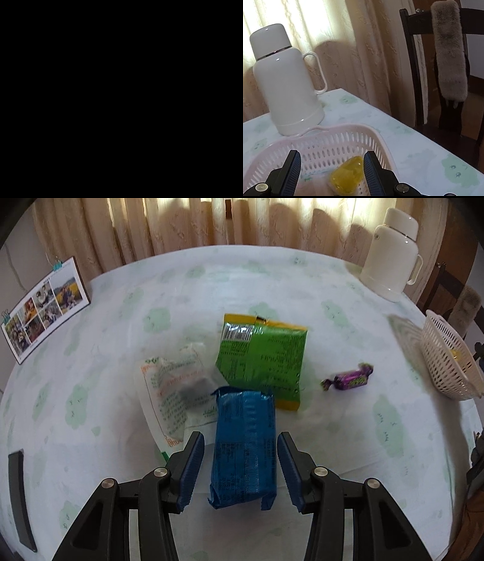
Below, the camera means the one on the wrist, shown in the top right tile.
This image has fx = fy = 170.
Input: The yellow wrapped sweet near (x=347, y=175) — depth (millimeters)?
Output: 180 mm
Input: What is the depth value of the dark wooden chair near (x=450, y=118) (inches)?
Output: 26.8 in
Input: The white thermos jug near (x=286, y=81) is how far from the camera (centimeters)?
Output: 32.1 cm
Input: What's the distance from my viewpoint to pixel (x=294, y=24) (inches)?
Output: 30.6 in
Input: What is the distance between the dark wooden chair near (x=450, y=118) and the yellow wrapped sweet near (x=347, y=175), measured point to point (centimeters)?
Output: 64.2 cm
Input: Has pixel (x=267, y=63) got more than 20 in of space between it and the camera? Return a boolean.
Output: false
